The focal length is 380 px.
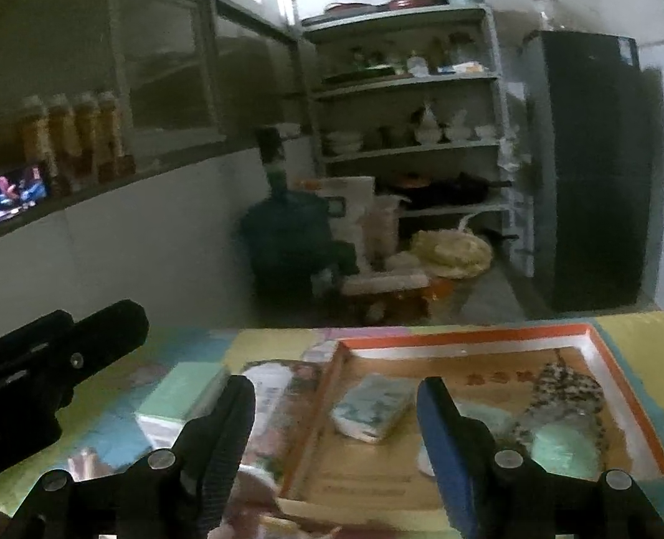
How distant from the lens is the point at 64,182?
0.51 meters

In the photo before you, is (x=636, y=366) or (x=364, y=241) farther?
(x=364, y=241)

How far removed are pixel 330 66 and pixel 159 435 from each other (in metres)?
2.19

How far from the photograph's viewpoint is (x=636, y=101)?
1.30 m

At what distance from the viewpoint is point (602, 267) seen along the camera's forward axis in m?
1.69

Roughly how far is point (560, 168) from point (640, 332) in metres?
1.47

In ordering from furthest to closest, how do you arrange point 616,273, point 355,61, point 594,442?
point 355,61 → point 616,273 → point 594,442

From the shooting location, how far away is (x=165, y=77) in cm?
90.9

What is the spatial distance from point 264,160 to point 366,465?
0.92 metres

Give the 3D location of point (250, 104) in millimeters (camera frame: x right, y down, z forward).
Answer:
(-331, -669, 1431)

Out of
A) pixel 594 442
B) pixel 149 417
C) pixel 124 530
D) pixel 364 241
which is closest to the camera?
pixel 124 530

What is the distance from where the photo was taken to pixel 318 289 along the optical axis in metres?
1.09

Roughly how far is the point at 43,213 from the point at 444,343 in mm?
602

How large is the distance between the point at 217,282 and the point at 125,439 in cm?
62.7

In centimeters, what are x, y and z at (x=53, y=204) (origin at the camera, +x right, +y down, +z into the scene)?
(-44.2, -10.7, 48.7)

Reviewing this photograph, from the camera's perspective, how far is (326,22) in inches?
66.56

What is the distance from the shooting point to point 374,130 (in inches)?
81.01

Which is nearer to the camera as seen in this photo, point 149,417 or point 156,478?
point 156,478

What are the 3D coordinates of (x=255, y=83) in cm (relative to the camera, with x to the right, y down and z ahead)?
(-33.1, -80.3, 149.5)

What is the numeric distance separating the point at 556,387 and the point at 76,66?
0.94m

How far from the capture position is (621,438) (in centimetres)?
24.1

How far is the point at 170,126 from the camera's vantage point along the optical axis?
949mm

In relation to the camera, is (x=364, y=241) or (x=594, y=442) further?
(x=364, y=241)
